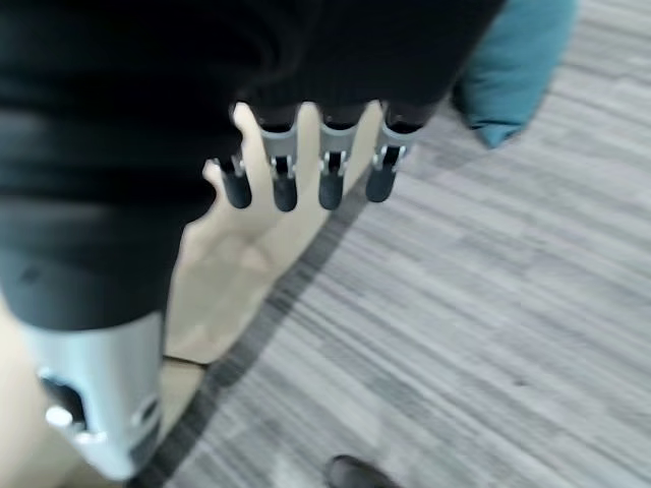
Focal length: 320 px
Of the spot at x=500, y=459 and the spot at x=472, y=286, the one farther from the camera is the spot at x=472, y=286.
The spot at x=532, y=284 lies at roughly 57.0 centimeters from the camera.
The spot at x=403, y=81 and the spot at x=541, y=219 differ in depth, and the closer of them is the spot at x=403, y=81.
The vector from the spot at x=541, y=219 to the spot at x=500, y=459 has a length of 42.9 centimeters.
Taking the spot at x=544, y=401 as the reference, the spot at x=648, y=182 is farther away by 10.8 centimeters.
